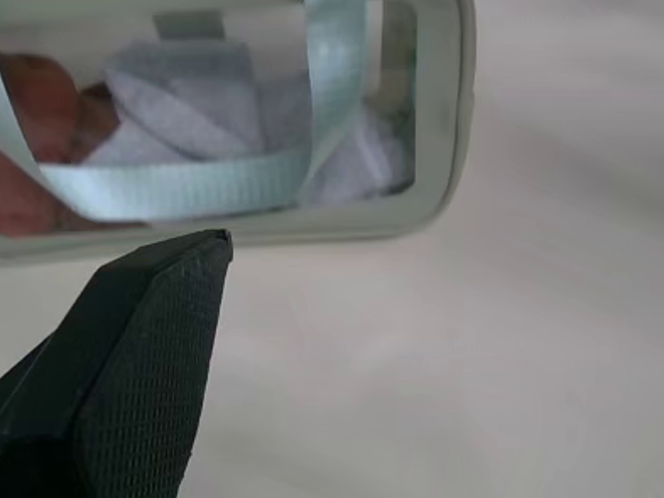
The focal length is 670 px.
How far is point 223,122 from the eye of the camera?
315mm

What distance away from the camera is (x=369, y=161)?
31.1 centimetres

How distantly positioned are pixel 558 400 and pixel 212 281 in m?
0.220

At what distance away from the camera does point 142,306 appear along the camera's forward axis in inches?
2.96

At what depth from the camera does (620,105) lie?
392mm

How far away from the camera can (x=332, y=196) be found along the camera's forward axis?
31.5 centimetres

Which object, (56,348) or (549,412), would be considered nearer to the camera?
(56,348)

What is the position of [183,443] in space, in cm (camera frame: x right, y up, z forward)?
(-1.8, -2.4, 8.6)

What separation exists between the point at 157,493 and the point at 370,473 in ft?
0.646

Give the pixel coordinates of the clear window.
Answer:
(178, 110)

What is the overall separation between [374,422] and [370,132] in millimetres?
129

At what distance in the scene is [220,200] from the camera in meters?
0.307

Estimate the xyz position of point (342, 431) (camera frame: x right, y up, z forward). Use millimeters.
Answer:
(5, -73, 273)

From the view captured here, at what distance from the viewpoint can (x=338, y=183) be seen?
1.025 feet

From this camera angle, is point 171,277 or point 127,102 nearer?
point 171,277

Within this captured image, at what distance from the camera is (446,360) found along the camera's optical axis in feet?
0.953

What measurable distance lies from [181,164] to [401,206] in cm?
10.5
